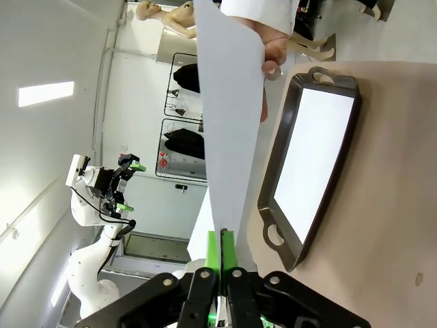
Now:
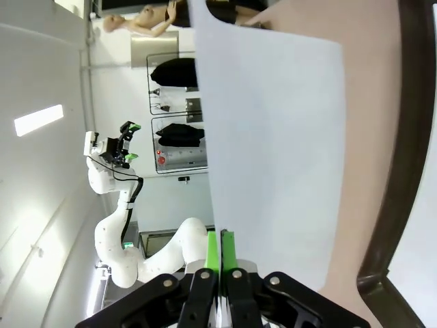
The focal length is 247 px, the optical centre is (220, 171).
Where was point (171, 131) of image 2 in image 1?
[180, 137]
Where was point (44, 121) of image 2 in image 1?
[51, 96]
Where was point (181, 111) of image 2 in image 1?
[195, 118]
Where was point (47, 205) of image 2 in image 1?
[34, 185]
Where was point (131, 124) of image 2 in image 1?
[134, 160]
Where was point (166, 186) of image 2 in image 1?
[161, 190]
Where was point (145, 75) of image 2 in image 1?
[168, 72]
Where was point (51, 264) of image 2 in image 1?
[25, 246]
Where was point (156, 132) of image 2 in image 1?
[164, 134]
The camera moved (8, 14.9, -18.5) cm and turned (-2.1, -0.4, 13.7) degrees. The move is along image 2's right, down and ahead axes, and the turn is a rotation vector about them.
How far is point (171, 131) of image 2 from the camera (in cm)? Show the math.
Same point in image 1: (180, 137)
Lens distortion: small
Without the rotation = (180, 137) rotated by (2.1, 0.4, -13.7) degrees = (174, 138)
Disparity in y = 138 − 131 = 7 px, too small to triangulate
Depth ≈ 433.1 cm
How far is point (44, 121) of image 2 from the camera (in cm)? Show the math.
Same point in image 1: (51, 96)
Lens distortion: too large to triangulate
Depth ≈ 239.4 cm
